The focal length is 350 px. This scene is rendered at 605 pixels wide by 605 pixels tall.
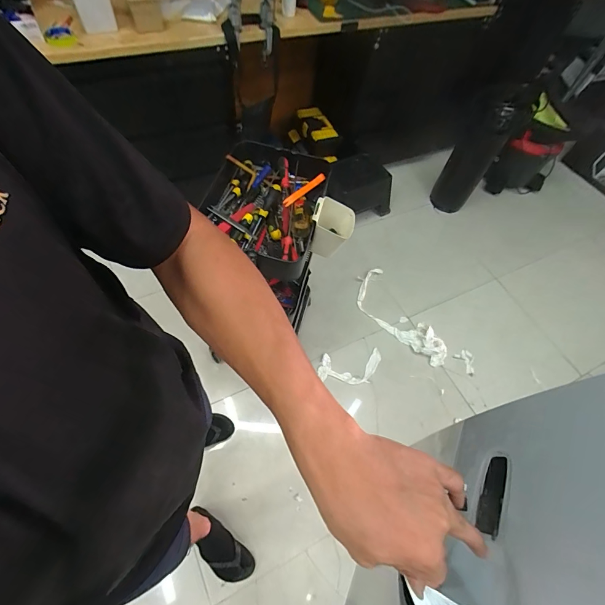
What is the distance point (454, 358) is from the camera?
163.9 cm

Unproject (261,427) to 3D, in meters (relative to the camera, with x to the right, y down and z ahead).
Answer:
(-0.169, 0.513, 1.447)

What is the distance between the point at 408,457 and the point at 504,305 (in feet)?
5.84

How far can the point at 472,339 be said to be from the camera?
1718mm

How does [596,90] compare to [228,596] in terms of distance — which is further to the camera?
[596,90]

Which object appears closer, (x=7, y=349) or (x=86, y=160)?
(x=7, y=349)

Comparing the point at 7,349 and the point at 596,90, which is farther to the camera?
the point at 596,90

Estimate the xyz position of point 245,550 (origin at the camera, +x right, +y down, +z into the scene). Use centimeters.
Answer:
(-18.9, 82.5, 116.7)

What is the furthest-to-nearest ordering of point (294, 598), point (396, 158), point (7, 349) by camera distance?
1. point (396, 158)
2. point (294, 598)
3. point (7, 349)

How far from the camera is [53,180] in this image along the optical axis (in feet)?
0.65

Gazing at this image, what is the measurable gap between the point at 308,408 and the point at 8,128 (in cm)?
24.1

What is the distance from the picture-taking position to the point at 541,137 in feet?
6.38

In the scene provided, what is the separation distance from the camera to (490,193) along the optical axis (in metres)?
2.26

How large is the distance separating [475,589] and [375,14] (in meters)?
1.72

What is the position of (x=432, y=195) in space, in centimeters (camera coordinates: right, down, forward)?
(78.4, -64.7, 211.5)

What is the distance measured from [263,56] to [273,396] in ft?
5.12

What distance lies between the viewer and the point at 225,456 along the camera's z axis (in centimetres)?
132.3

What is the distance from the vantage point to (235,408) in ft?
4.90

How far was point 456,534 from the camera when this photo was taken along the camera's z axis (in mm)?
278

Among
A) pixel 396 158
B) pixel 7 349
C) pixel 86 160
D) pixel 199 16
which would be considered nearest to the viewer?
pixel 7 349

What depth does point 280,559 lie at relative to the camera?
3.840ft

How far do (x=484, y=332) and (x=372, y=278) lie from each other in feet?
1.99

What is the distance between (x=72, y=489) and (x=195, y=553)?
1204mm
